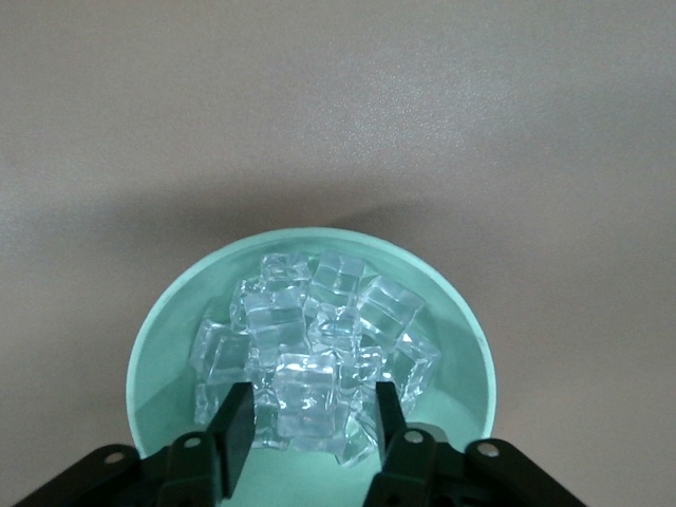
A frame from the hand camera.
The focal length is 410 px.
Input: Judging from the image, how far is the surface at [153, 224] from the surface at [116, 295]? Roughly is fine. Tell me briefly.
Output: Straight line: 4 centimeters.
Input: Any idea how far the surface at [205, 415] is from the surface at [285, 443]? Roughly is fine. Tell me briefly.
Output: ~4 centimeters
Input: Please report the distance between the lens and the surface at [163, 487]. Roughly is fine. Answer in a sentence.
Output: The surface at [163, 487] sits about 9 centimeters away.
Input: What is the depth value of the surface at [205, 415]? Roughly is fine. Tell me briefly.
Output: 17 centimeters.
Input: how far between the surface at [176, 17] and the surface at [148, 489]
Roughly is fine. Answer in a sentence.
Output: I'd say 17 centimeters.
